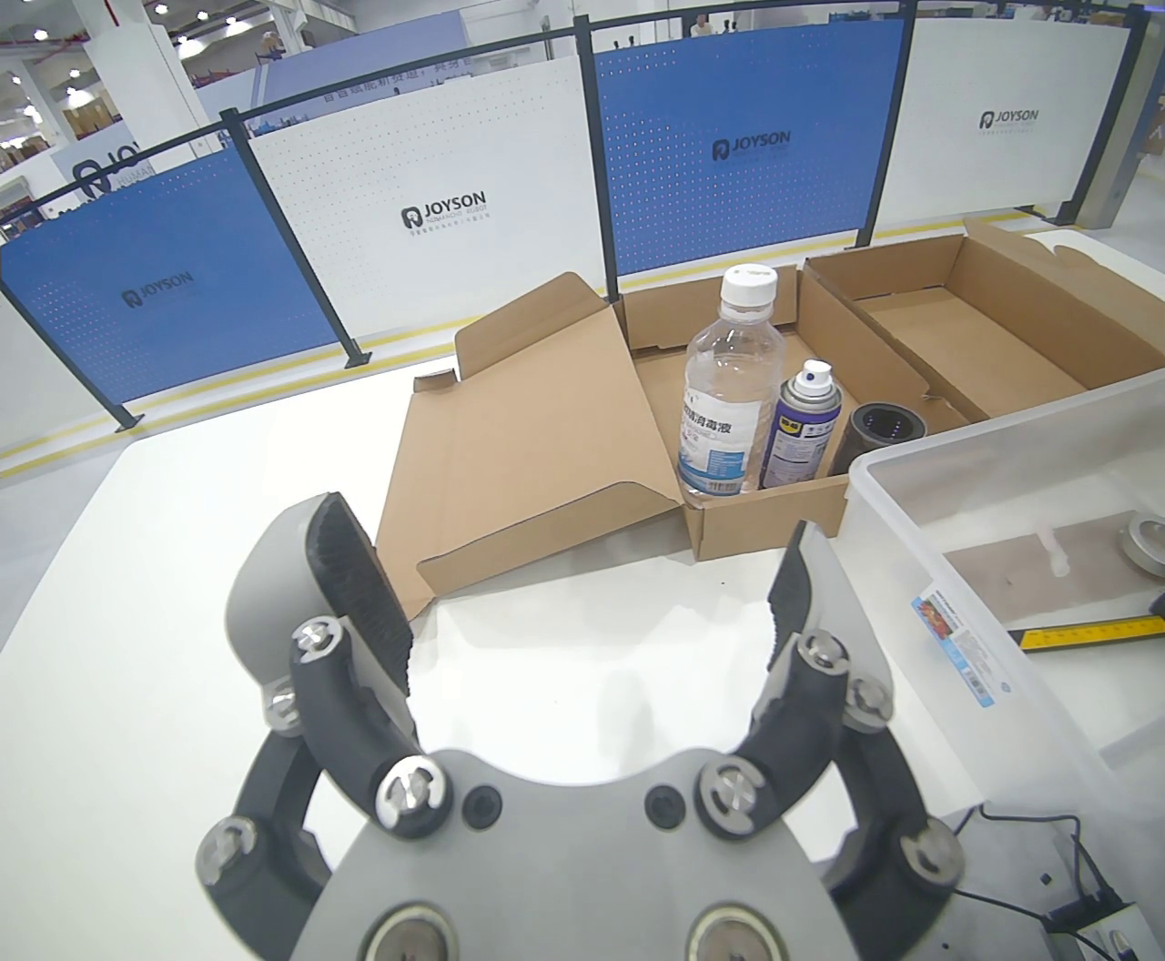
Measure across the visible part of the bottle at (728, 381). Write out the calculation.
Physical size ~ 5.8 cm
Edges: (685, 377), (777, 386)
Apparent size = sqrt((777 - 685)**2 + (386 - 377)**2) = 92 px
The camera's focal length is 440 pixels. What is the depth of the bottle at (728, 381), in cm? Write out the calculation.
Distance from the camera = focal length * physical size / apparent size = 440 * 5.8 / 92 = 27.7 cm
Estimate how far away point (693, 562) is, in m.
0.337
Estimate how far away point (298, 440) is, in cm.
52.8
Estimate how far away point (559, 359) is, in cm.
46.7
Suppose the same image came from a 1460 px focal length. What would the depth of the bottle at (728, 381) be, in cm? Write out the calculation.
Distance from the camera = focal length * physical size / apparent size = 1460 * 5.8 / 92 = 92.0 cm
